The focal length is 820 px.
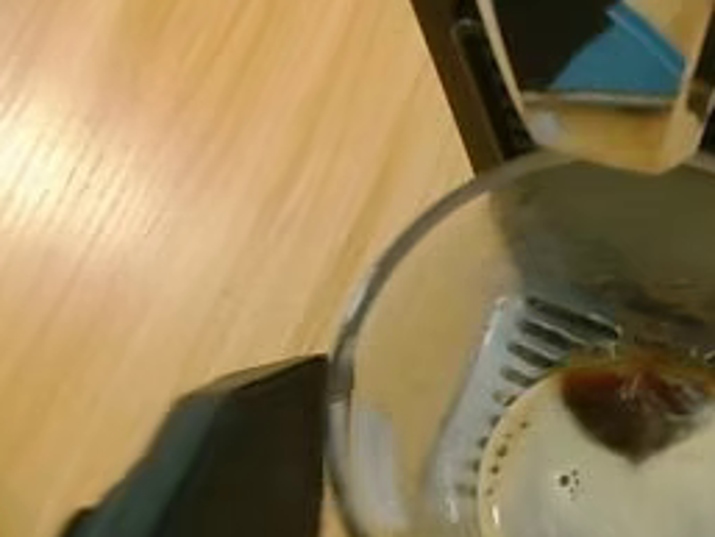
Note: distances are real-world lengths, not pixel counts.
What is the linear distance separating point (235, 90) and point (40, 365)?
0.099 m

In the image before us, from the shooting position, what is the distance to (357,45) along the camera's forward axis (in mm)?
279

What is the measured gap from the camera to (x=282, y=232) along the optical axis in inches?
10.07

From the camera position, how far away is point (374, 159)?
25.8cm

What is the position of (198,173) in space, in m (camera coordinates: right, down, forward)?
(-0.044, -0.026, 0.273)

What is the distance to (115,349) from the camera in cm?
25.3

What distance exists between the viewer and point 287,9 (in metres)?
0.293

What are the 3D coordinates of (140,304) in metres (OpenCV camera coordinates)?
(-0.058, 0.012, 0.258)

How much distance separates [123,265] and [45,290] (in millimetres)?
23

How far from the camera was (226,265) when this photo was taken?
256mm

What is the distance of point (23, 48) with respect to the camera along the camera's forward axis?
0.314 m

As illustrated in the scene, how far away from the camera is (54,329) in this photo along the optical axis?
0.859 feet

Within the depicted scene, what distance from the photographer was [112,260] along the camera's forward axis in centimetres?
26.7

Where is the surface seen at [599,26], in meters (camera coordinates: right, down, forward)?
(0.021, -0.022, 0.075)
